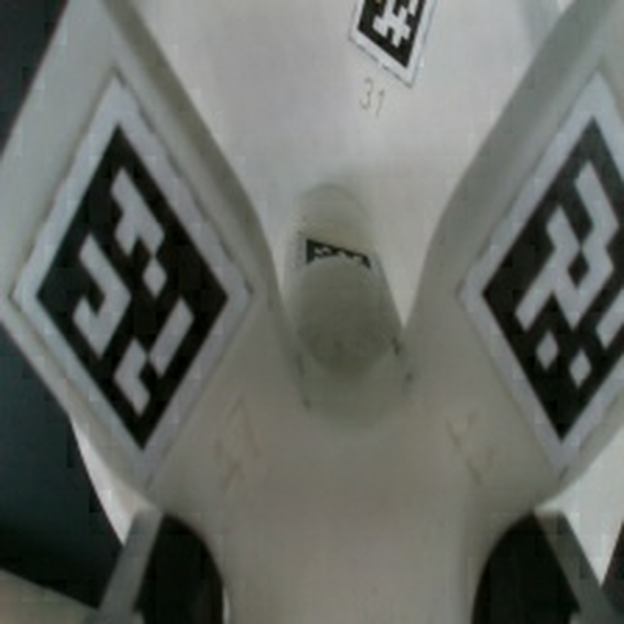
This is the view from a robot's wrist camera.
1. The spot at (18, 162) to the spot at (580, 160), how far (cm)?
Around 7.1 cm
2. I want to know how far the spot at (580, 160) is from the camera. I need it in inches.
Around 2.2 in
